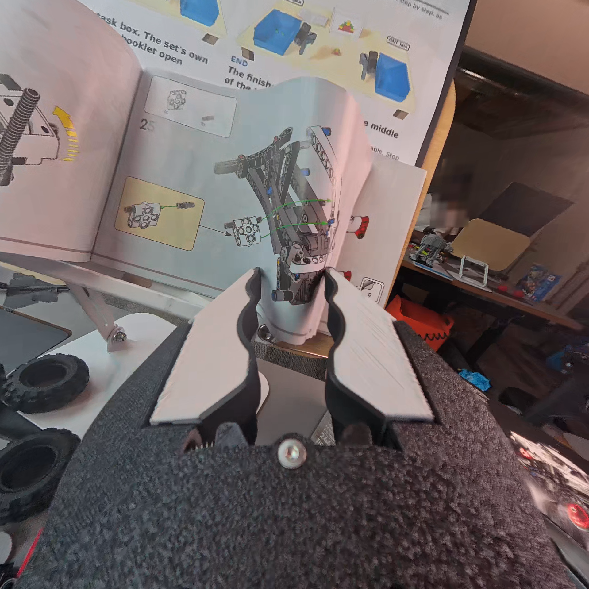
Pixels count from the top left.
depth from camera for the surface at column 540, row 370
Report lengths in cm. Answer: 225.9 centimeters
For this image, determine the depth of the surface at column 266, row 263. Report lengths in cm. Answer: 15.4 centimeters
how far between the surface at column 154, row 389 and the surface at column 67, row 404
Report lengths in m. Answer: 0.249 meters
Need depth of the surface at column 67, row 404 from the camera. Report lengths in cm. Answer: 23.0 centimeters
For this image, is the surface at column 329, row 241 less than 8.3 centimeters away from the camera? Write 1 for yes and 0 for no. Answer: 0
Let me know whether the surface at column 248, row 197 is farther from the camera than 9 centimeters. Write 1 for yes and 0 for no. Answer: 1
